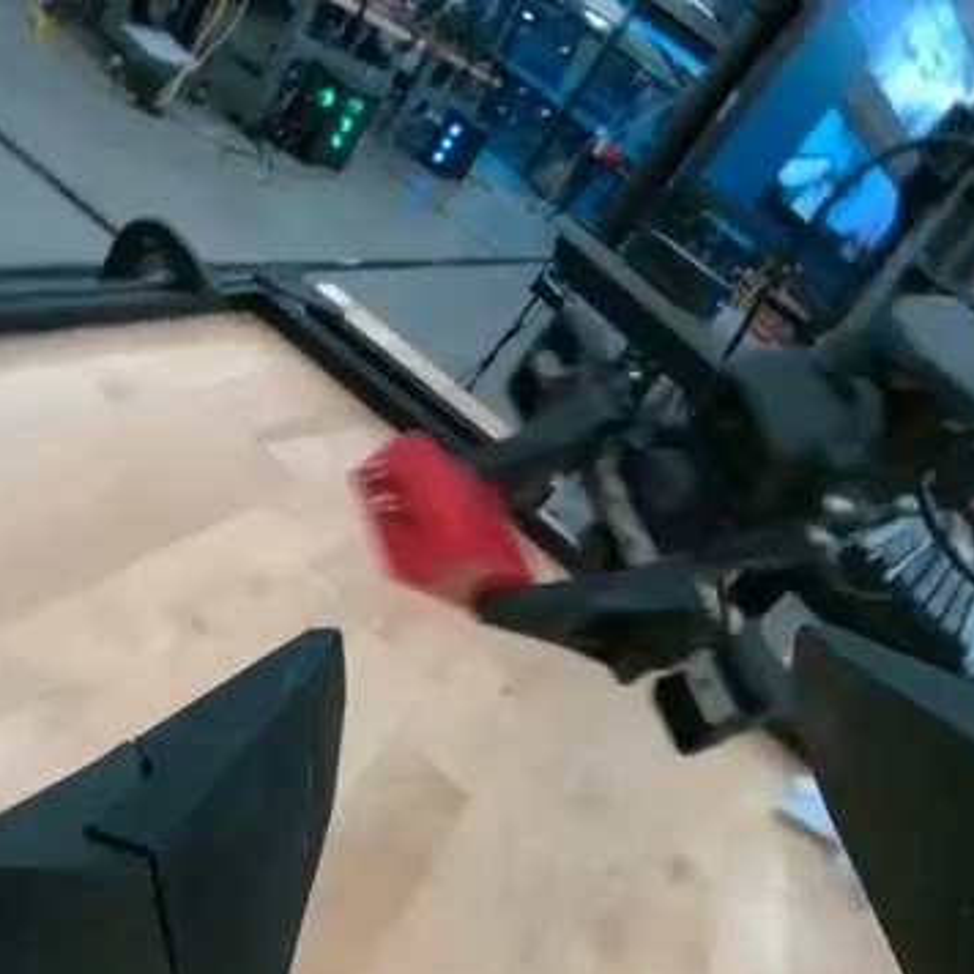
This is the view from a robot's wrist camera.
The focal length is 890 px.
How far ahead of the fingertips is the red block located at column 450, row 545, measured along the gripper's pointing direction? 6.2 in
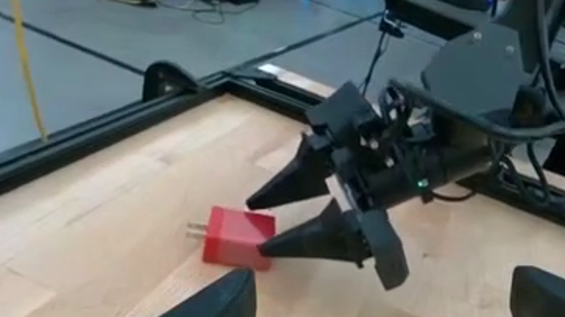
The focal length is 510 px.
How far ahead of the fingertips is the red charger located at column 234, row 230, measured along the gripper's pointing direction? 10.9 in
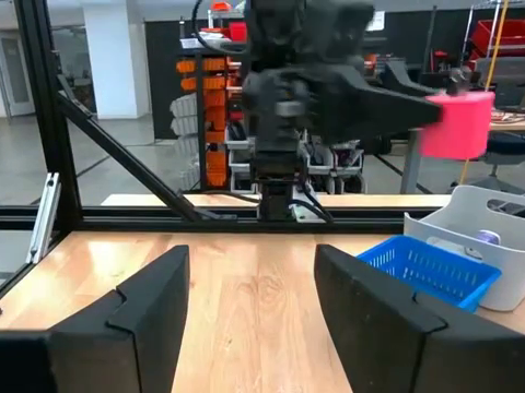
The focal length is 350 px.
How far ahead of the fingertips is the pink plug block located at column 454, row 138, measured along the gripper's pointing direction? 5.0 in
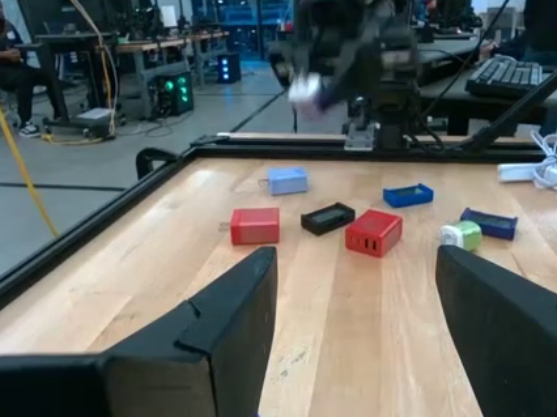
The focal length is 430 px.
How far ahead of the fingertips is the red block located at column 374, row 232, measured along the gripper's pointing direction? 12.6 in
